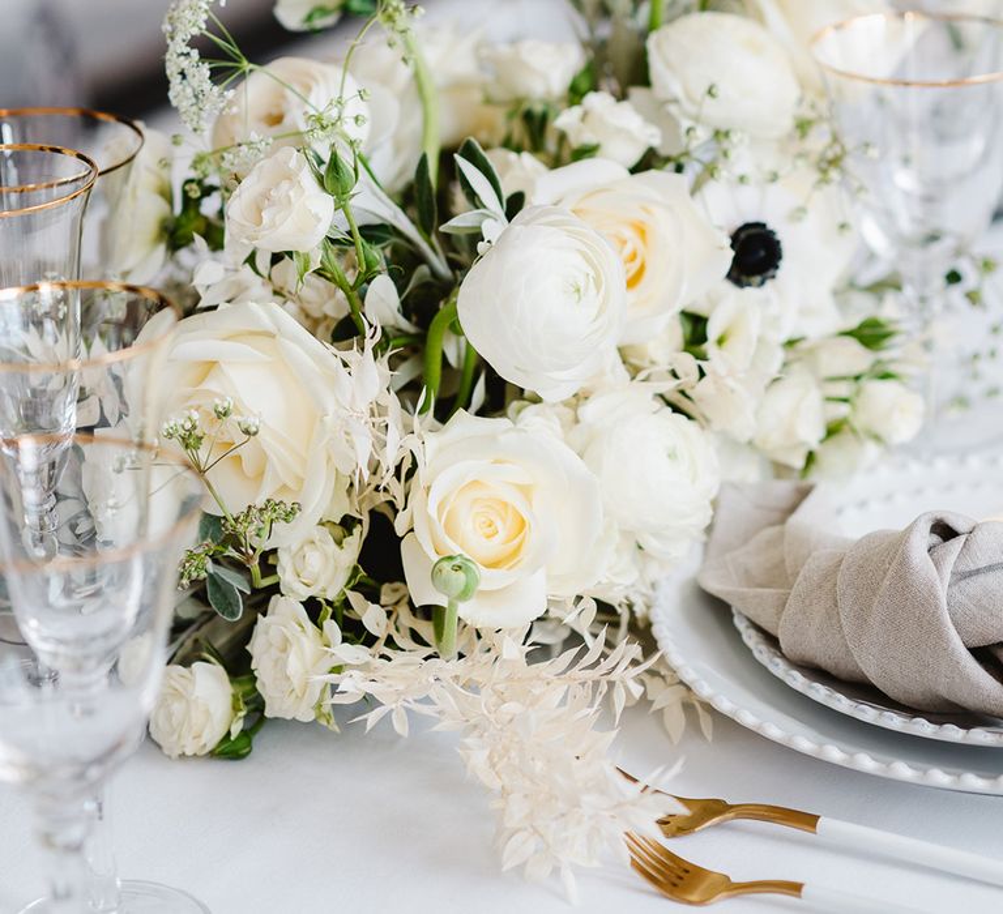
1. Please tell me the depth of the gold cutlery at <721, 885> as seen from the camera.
Depth: 28.9 in.
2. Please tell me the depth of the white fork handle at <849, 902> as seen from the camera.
Depth: 28.3 in.
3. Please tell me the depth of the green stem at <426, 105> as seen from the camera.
Depth: 37.3 in.
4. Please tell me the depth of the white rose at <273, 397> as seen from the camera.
Depth: 30.8 in.
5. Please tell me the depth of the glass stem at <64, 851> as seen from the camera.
Depth: 25.7 in.
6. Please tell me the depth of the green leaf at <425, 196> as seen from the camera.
Depth: 35.6 in.
